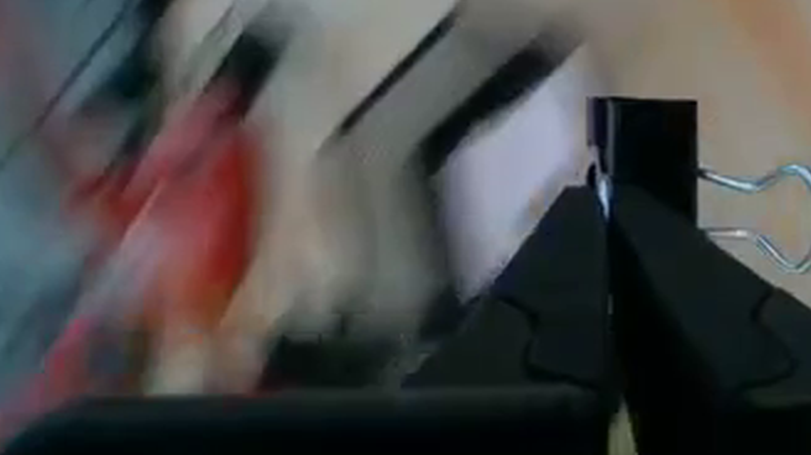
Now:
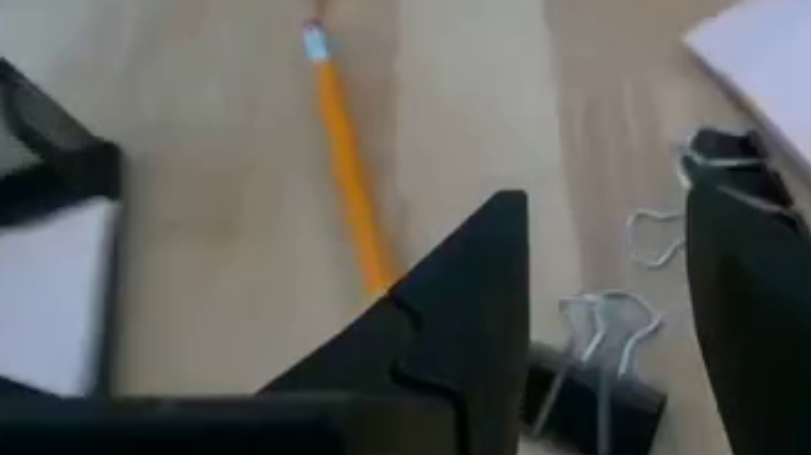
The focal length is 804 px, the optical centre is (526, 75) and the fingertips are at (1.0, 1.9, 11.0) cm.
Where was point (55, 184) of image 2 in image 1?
[533, 60]
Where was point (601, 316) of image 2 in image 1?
out of view
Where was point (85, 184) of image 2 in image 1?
[548, 56]
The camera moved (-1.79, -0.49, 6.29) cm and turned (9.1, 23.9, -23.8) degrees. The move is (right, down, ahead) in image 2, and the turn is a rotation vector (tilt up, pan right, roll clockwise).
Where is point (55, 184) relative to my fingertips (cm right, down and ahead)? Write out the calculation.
Match in image 1: (533, 60)
Lens distortion: too large to triangulate
Depth ≈ 22.9 cm
Right of the camera ≈ -13.6 cm
Down from the camera ≈ 3.1 cm
From the fingertips = (right, down, depth) - fingertips = (-13.6, 3.1, 22.9) - (1.0, 1.9, 11.0) = (-14.6, 1.2, 11.9) cm
If I closed now, would that point be between the fingertips? no
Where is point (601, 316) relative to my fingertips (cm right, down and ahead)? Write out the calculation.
Match in image 1: out of view, so can't triangulate
Depth ≈ 18.8 cm
Right of the camera = (x - centre x) × depth / focal length = (601 - 526) × 18.8 / 804 = 1.8 cm
Down from the camera = (y - centre y) × depth / focal length = (316 - 75) × 18.8 / 804 = 5.6 cm
From the fingertips = (right, down, depth) - fingertips = (1.8, 5.6, 18.8) - (1.0, 1.9, 11.0) = (0.8, 3.7, 7.8) cm
If I closed now, would that point be between the fingertips? no
